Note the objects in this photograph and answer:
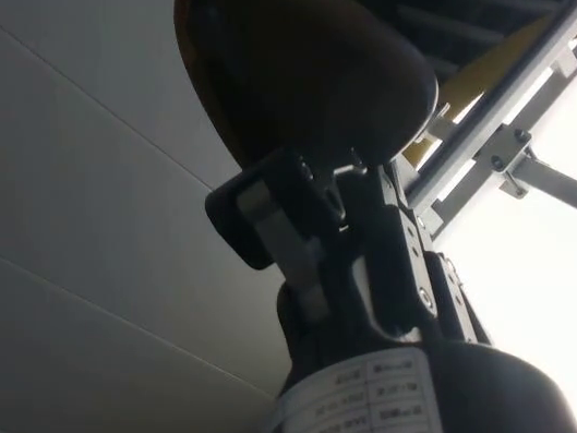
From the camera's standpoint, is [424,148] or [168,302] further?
[424,148]

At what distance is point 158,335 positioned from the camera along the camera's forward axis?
1670 mm

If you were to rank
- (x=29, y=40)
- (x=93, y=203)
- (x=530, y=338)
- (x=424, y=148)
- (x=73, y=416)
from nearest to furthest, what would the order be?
(x=29, y=40) < (x=93, y=203) < (x=73, y=416) < (x=530, y=338) < (x=424, y=148)

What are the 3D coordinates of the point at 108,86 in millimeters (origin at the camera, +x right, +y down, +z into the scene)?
(-367, -264, 1368)

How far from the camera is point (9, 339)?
4.878 feet

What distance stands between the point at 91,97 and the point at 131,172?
187 mm

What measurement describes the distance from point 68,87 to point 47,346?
60.7cm

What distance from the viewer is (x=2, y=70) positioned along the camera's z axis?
4.141ft

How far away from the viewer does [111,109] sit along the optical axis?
4.558 ft

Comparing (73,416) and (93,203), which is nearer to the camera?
(93,203)

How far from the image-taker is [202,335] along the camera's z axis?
68.43 inches

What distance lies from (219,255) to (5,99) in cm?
62.2

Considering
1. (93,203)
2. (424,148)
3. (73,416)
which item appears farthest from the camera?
(424,148)

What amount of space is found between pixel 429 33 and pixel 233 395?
5.973ft

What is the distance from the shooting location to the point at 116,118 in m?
1.402

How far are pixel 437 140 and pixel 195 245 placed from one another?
1089 millimetres

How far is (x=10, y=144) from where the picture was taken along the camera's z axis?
1.322 meters

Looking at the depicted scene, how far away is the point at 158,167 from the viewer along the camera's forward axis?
1.491m

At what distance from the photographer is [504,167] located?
1995mm

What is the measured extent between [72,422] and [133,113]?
80.0 cm

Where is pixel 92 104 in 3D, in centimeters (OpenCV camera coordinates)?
(-40.0, -22.9, 136.5)

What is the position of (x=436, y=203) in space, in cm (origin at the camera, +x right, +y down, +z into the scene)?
(47.0, -4.1, 211.8)

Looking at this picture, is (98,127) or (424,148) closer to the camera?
(98,127)
